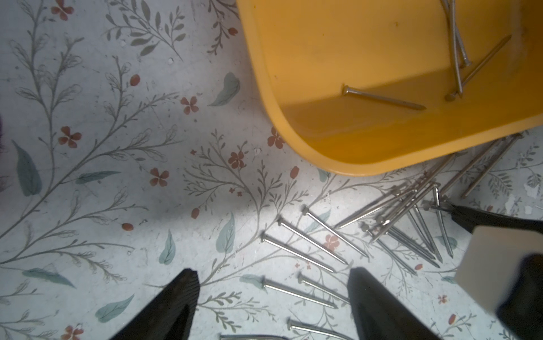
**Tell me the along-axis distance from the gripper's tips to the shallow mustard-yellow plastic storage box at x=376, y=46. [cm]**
10.8 cm.

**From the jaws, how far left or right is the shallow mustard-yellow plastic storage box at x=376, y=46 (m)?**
0.081 m to the right.

